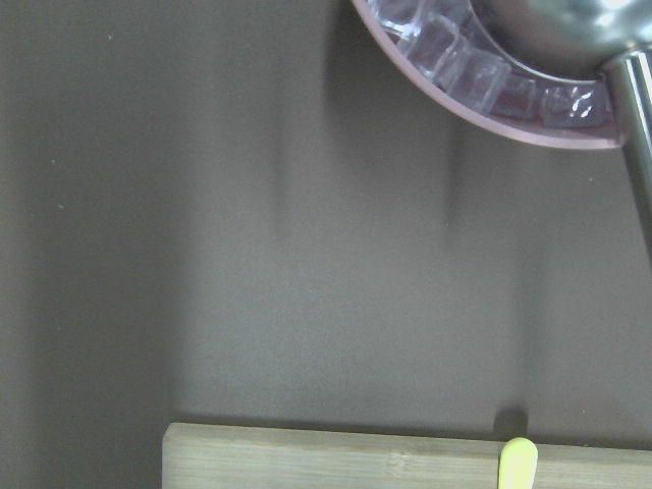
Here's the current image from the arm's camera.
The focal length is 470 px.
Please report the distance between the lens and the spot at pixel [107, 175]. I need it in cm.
about 26.7 centimetres
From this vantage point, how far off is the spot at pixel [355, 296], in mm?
about 286 millimetres
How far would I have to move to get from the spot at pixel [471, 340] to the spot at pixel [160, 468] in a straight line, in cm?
about 21.7 centimetres
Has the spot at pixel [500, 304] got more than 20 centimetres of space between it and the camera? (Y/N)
Y
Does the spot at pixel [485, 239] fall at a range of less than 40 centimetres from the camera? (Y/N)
Y
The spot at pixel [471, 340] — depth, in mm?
about 293 millimetres
